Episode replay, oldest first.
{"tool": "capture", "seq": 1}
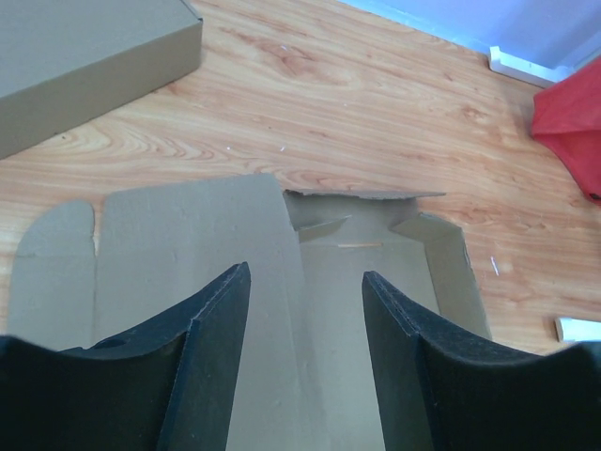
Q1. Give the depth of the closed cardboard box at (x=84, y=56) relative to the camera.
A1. Roughly 32 cm from the viewpoint.

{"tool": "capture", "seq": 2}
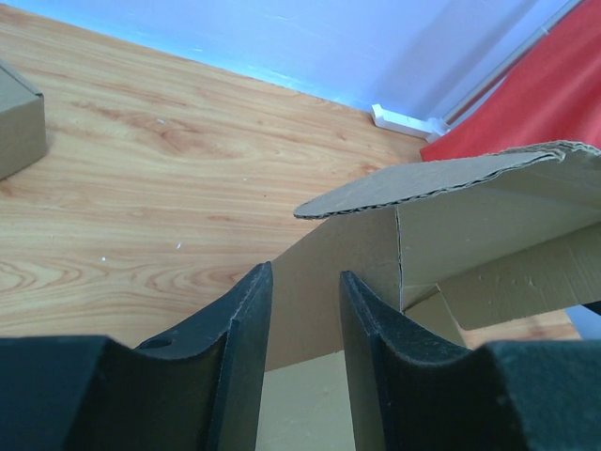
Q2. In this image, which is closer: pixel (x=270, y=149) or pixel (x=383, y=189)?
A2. Closer: pixel (x=383, y=189)

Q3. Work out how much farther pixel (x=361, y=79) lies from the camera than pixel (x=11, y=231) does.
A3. Around 37 cm, I think.

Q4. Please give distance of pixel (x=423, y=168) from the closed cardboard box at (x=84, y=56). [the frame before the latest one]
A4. Roughly 41 cm in a straight line.

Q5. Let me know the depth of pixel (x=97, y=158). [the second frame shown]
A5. Pixel (x=97, y=158) sits about 35 cm away.

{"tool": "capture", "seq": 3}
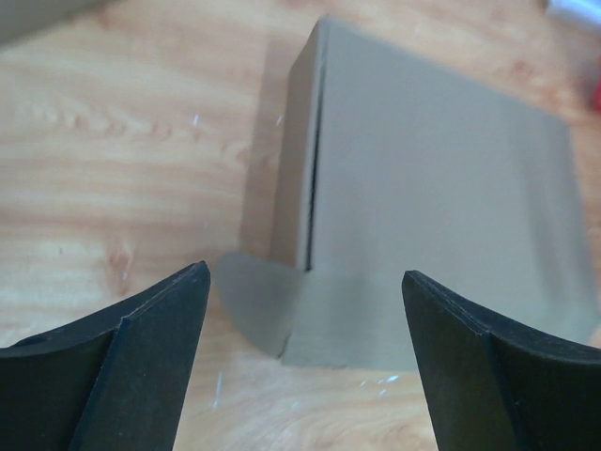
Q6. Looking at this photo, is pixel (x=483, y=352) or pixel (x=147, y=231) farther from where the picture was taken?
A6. Looks like pixel (x=147, y=231).

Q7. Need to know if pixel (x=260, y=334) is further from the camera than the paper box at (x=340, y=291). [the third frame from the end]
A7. No

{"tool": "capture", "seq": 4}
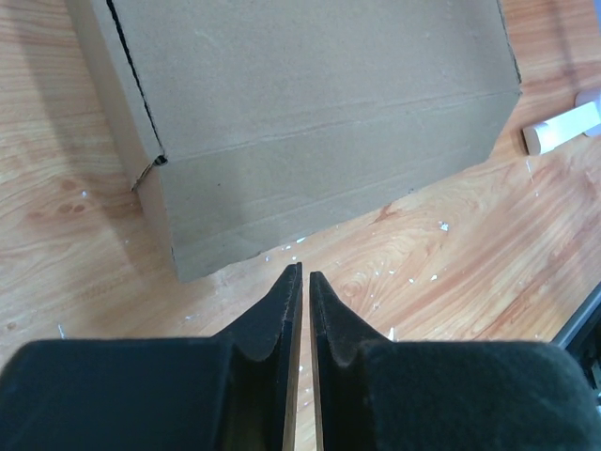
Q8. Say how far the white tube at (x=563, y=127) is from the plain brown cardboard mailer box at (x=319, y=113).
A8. About 36 cm apart.

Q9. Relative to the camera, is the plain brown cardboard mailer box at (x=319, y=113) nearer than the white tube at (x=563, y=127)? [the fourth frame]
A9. Yes

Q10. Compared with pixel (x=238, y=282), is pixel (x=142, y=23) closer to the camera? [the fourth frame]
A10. Yes

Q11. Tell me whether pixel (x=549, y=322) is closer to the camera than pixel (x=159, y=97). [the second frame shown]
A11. No

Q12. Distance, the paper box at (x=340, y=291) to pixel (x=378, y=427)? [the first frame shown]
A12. Close to 14 cm.

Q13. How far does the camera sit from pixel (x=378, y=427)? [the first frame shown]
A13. About 36 cm from the camera.

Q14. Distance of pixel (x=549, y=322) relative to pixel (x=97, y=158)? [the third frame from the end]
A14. ~71 cm

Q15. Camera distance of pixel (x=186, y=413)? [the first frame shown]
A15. 8 cm.

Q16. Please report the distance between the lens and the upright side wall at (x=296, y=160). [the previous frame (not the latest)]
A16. Its depth is about 24 cm.

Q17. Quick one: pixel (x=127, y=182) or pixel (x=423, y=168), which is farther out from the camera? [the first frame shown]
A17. Pixel (x=423, y=168) is further away.

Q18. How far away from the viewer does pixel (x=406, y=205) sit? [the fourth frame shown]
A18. It's roughly 28 cm from the lens.

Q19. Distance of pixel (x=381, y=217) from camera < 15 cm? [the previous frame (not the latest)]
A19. No

